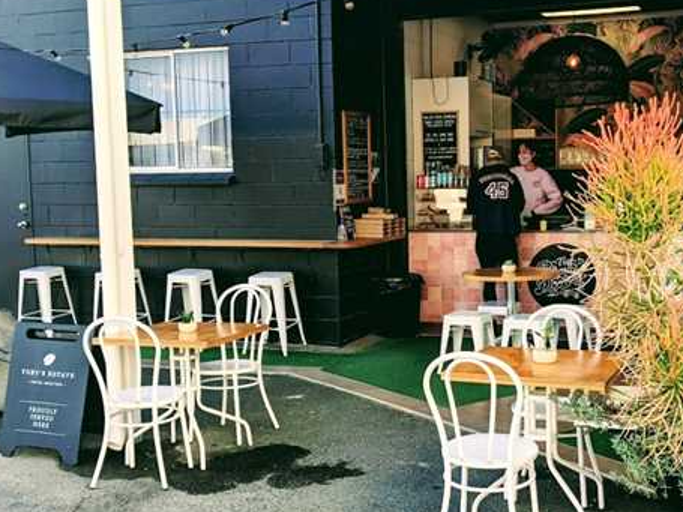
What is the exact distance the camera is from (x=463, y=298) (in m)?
9.52

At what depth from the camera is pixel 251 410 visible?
6608mm

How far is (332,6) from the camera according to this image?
28.6ft

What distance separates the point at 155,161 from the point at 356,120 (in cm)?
185

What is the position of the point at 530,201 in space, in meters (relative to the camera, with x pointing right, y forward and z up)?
(1.80, 9.93, 0.52)

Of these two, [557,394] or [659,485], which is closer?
[659,485]

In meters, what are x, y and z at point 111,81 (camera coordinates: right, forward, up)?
(-1.24, 5.82, 0.94)

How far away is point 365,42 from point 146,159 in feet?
7.30

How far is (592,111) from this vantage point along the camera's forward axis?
1167 cm

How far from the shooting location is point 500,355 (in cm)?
472

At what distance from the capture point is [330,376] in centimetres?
753

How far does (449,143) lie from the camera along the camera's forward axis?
10052 mm

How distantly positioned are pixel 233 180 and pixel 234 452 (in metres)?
3.83

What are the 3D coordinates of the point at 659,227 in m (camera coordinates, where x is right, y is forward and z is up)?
(1.22, 3.97, 0.11)

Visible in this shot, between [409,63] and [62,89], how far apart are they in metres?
4.42

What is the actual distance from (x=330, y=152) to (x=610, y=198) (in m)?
4.86

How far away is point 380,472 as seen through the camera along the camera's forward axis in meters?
5.25

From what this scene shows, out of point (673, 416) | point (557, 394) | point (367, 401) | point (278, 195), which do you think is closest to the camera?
point (673, 416)

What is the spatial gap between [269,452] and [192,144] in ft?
14.2

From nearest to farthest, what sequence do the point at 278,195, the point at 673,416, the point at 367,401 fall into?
1. the point at 673,416
2. the point at 367,401
3. the point at 278,195

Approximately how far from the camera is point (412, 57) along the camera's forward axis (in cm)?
1017

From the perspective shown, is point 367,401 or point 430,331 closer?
point 367,401

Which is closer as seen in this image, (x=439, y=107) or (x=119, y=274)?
(x=119, y=274)
